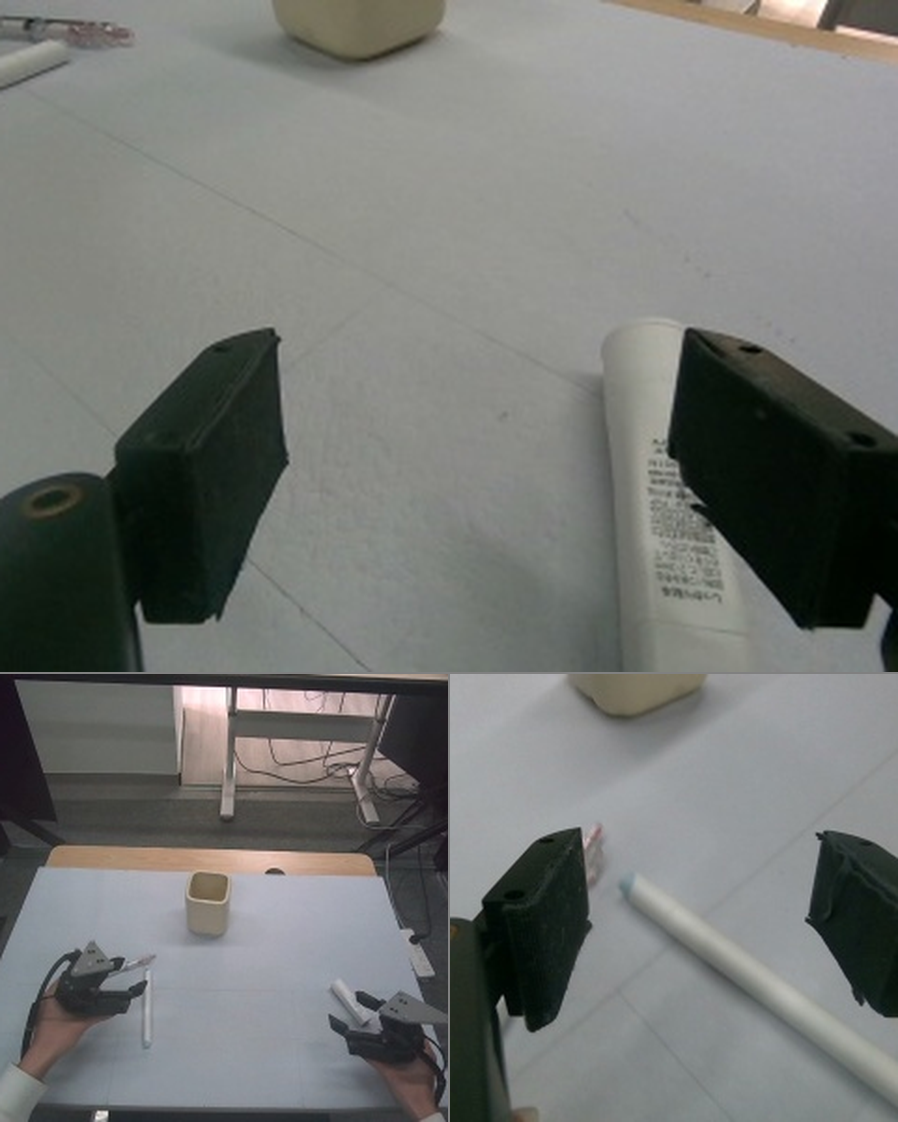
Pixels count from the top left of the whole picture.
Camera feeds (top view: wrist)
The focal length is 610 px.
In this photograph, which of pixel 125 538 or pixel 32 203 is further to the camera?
pixel 32 203

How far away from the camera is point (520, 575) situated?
138mm

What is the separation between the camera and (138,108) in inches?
11.42

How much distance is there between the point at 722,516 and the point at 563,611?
58 millimetres

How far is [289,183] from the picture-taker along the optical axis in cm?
24.6

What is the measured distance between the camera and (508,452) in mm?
160

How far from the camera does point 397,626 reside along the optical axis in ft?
0.42

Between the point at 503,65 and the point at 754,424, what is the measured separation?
0.29m

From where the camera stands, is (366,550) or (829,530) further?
(366,550)

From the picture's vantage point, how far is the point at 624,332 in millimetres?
163

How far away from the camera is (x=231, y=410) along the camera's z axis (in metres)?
0.07

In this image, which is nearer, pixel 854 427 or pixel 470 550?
pixel 854 427

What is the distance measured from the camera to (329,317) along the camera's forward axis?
193mm

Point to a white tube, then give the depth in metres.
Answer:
(674,516), 0.125 metres

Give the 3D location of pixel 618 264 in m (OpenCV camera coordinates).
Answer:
(0.059, -0.025, 0.214)

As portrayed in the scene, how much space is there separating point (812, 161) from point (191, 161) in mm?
265

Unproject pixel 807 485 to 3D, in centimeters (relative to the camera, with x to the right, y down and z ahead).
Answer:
(4.1, 1.7, 7.2)

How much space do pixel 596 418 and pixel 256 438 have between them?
0.11 meters
